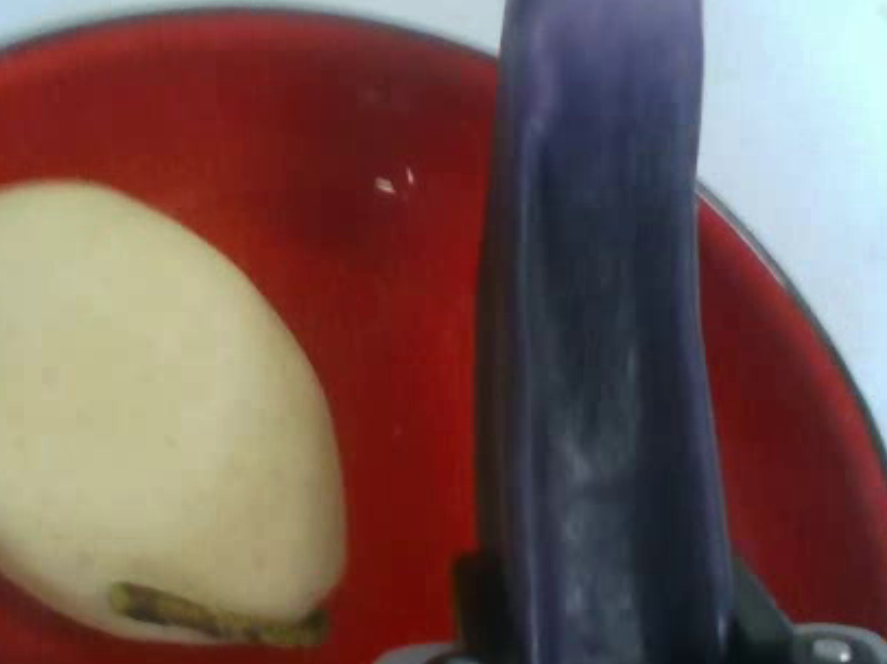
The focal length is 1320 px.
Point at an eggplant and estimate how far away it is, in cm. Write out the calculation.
Location: (601, 507)
Endpoints: (478, 358), (703, 345)
Span in pixels = √((703 − 478)² + (358 − 345)²) = 225 px
Real span ≈ 2.9 cm
Depth = focal length × real span / span in pixels = 1320 × 2.9 / 225 = 17.0 cm
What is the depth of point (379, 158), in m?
0.279
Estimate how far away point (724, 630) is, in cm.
15.7
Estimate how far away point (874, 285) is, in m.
0.306
